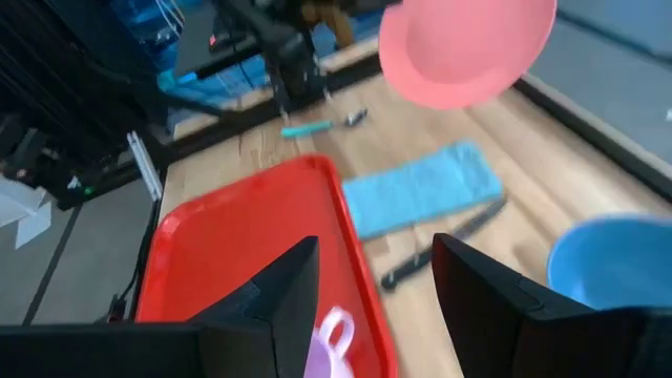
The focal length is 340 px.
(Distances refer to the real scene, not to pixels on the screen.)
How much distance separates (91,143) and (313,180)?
2.996 m

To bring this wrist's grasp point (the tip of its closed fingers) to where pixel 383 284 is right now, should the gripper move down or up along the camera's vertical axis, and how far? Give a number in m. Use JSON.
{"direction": "down", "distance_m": 0.100}

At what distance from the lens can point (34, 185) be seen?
0.754 metres

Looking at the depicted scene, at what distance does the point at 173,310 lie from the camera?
51.4cm

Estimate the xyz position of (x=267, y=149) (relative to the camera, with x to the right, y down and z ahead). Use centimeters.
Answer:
(-15.9, -8.7, 72.4)

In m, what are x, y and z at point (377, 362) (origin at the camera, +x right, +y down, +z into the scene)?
(0.040, 0.193, 0.379)

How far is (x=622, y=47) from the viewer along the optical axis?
6.061 feet

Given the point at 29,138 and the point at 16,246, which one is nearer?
the point at 29,138

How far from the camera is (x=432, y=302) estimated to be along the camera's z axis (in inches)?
16.02

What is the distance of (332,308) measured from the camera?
0.439 meters

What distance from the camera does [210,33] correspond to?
3.766 feet

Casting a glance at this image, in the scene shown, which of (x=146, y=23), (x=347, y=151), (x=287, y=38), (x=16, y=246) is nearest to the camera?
(x=347, y=151)

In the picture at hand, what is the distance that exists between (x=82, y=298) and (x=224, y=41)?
66.09 inches

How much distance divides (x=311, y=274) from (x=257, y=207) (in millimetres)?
540

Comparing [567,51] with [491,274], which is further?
[567,51]

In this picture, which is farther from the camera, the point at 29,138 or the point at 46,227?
the point at 46,227

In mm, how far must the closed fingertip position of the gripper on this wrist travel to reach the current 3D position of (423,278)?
348

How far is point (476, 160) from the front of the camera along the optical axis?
51.9 cm

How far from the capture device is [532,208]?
0.447m

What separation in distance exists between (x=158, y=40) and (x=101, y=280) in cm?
233.2

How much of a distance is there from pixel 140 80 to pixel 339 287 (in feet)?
1.902

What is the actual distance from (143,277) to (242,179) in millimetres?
245

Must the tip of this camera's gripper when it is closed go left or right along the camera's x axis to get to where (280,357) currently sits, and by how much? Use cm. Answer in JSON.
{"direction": "left", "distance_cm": 2.2}

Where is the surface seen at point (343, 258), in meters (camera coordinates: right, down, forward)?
(0.003, 0.097, 0.483)

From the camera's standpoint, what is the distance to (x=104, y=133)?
9.373 feet

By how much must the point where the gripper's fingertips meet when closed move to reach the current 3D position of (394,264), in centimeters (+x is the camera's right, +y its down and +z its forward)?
(6.0, 8.0, 34.8)

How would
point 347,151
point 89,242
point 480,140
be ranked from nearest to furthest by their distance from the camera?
point 480,140 < point 347,151 < point 89,242
